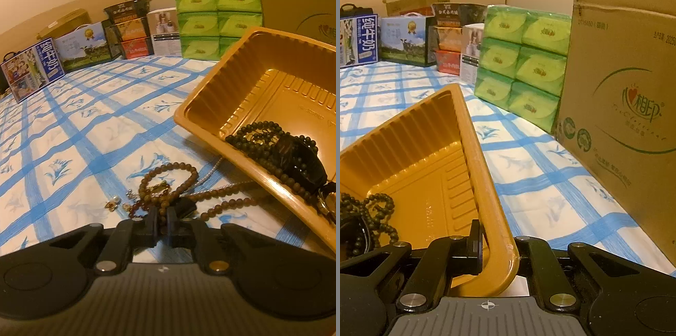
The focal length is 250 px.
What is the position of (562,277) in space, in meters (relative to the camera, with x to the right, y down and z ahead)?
(0.016, 0.031, 0.066)

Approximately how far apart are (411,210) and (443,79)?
63.7 centimetres

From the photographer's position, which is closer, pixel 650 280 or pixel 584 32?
pixel 650 280

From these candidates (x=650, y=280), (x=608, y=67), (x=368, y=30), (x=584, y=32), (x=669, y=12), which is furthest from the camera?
(x=368, y=30)

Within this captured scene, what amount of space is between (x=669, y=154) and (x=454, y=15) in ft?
2.506

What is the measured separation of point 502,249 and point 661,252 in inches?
11.83

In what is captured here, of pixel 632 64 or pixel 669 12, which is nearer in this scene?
pixel 669 12

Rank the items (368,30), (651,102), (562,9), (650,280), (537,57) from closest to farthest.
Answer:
1. (650,280)
2. (651,102)
3. (537,57)
4. (368,30)
5. (562,9)

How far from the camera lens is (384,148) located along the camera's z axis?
1.036 feet

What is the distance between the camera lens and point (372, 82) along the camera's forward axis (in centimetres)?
71.1

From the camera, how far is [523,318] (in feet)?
0.168

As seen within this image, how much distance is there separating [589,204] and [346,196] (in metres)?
0.327

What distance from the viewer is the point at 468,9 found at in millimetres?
718

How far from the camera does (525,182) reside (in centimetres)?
38.5

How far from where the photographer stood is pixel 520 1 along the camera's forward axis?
5.183 feet

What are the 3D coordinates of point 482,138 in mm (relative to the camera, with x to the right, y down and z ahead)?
(-49, -56, 483)

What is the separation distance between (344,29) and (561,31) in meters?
0.907

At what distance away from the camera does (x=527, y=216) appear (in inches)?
12.86

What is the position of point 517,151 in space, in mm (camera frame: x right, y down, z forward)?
(17, -30, 457)

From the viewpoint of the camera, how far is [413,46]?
86.6 centimetres

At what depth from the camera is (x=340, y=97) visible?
0.592 m

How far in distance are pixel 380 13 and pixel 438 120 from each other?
65.18 inches

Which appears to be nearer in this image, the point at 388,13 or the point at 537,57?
the point at 537,57
